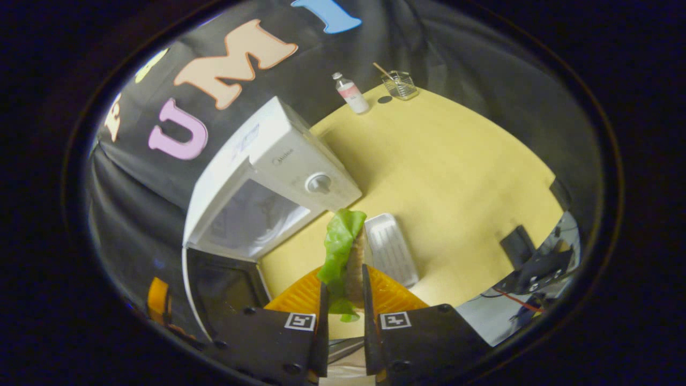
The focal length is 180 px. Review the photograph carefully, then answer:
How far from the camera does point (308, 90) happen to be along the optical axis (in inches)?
20.25

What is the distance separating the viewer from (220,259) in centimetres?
34.3

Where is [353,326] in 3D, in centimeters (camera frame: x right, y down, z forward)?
(2.2, 31.2, 26.7)

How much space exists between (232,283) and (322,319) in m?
0.425

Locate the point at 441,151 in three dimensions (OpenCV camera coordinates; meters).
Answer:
(0.233, -0.125, 0.347)

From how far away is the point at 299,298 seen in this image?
0.087 m

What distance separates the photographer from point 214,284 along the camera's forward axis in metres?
0.273

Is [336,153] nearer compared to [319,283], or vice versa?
[319,283]

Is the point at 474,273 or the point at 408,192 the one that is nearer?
the point at 474,273

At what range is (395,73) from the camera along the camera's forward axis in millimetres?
412

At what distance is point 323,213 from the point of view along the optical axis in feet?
1.431

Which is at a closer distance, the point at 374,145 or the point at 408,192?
the point at 408,192

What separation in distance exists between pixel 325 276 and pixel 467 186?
33.1 centimetres

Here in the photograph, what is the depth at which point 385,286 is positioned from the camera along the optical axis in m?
0.102

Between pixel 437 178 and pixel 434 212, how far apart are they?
88 mm

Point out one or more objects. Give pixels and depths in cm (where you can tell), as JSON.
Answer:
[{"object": "wire basket", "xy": [401, 86]}, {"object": "bottle", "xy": [351, 94], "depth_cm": 46.0}, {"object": "control knob", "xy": [318, 183], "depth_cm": 28.5}, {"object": "small white tray", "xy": [394, 249], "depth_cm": 30.4}, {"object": "food", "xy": [343, 252], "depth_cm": 12.7}]

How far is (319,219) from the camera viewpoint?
17.10 inches

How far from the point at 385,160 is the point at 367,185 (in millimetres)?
87
